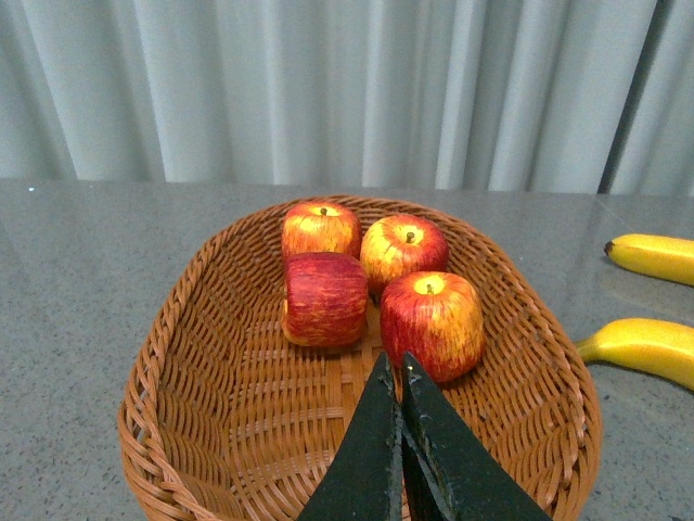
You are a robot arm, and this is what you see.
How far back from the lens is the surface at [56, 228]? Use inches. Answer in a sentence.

The distance from the camera to the surface at [56, 228] is 20.4 inches.

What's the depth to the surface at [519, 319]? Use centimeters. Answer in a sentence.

The camera is separated from the surface at [519, 319] by 27.7 centimeters.

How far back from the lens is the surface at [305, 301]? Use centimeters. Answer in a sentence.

The distance from the camera to the surface at [305, 301] is 27.6 centimeters.

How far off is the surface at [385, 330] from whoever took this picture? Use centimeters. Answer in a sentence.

The surface at [385, 330] is at a depth of 27.5 centimeters.

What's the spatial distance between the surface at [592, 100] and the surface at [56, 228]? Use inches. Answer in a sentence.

A straight line from the surface at [592, 100] to the surface at [56, 228] would be 27.8 inches long.

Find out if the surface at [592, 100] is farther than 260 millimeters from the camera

yes

